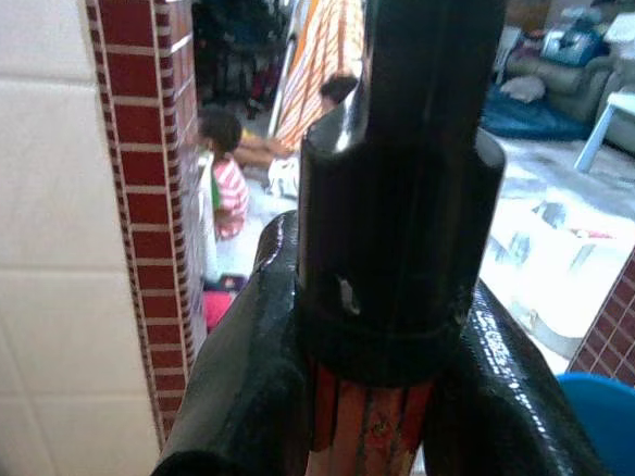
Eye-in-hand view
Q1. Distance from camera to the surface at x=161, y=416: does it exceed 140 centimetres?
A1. No.

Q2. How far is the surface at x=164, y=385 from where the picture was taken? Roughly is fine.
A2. 68 centimetres.

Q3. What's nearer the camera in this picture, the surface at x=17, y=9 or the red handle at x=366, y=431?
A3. The red handle at x=366, y=431.

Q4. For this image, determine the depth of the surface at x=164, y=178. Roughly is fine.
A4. 50 centimetres.

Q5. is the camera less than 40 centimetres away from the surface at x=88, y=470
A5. No.

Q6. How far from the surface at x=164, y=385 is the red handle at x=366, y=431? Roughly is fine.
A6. 69 centimetres.

